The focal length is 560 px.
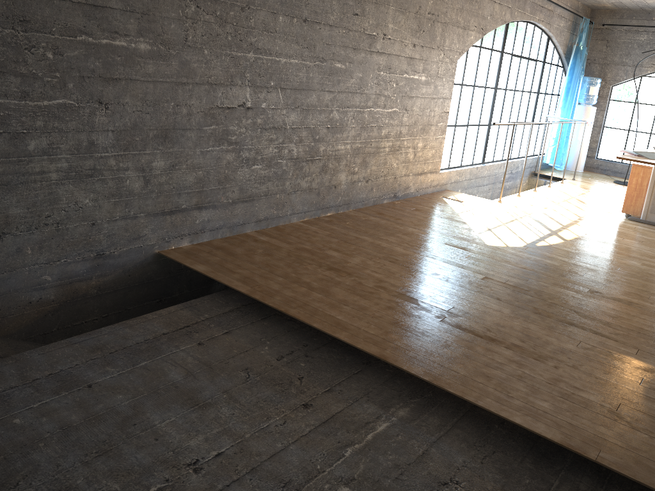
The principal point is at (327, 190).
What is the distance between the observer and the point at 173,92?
10.4ft

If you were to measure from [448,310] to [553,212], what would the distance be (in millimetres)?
3207

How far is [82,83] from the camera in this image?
9.01ft

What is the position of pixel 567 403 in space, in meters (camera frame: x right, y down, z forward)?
(0.94, 0.83, 2.21)

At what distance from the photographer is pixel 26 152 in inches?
103

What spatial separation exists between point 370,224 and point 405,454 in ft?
8.54

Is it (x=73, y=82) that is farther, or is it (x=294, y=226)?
(x=294, y=226)

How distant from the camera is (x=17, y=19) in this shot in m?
2.46

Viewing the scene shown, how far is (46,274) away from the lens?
9.26 feet

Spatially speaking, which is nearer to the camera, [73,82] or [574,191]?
[73,82]

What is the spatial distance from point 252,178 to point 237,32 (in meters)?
0.96

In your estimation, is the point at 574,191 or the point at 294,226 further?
the point at 574,191

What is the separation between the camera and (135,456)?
69.5 inches

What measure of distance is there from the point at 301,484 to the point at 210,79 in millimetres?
2334

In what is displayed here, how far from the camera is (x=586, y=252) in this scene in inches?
173

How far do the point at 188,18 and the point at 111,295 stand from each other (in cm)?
160

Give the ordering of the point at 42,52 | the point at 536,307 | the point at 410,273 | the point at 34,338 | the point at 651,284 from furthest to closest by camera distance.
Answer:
the point at 651,284 → the point at 410,273 → the point at 536,307 → the point at 34,338 → the point at 42,52

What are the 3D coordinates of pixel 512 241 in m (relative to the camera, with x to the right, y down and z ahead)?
(1.45, 0.40, 4.45)

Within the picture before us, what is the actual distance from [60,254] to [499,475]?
2249 millimetres

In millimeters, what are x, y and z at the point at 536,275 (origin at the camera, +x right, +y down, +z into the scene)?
(1364, 557, 3688)

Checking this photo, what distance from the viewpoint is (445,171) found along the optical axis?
614 cm

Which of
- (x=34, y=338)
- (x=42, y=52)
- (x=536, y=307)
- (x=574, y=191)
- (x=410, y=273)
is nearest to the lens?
(x=42, y=52)

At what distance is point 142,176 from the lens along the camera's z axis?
10.3ft
